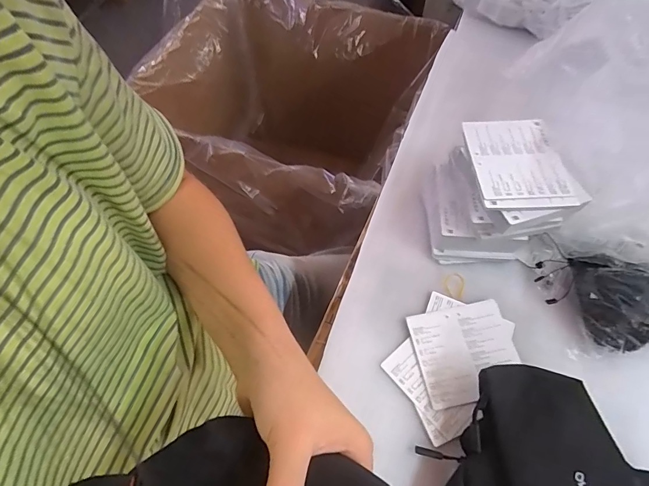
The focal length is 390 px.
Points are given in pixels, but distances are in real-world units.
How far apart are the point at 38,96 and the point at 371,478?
259mm

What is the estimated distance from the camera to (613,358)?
392 mm

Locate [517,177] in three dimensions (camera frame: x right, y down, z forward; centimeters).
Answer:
(18.9, -6.4, 38.5)

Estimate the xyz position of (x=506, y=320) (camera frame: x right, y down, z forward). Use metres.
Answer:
(0.190, 0.081, 0.411)

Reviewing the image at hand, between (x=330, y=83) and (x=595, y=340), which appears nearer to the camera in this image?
(x=595, y=340)

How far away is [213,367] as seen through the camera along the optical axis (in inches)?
13.23

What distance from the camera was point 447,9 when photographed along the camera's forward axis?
164.2 centimetres

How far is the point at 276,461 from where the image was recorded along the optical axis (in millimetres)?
194

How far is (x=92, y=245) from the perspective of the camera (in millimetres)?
236

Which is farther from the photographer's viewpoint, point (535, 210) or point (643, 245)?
point (643, 245)

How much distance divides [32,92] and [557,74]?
20.82 inches

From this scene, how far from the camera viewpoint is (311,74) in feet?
3.44

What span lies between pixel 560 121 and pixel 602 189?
10.7cm

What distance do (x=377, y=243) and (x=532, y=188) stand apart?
6.98 inches

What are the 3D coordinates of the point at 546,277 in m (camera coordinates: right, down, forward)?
(0.242, 0.038, 0.428)

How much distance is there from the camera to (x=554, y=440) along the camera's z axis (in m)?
0.32

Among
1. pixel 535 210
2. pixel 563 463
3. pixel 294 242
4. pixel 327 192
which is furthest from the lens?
pixel 294 242

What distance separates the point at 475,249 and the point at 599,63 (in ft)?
0.80

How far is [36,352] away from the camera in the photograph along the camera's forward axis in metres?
0.22

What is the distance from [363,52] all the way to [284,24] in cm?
20.7

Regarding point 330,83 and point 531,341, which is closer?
point 531,341

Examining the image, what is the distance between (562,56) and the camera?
45.5cm

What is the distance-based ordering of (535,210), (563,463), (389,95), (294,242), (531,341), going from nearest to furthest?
1. (563,463)
2. (535,210)
3. (531,341)
4. (294,242)
5. (389,95)
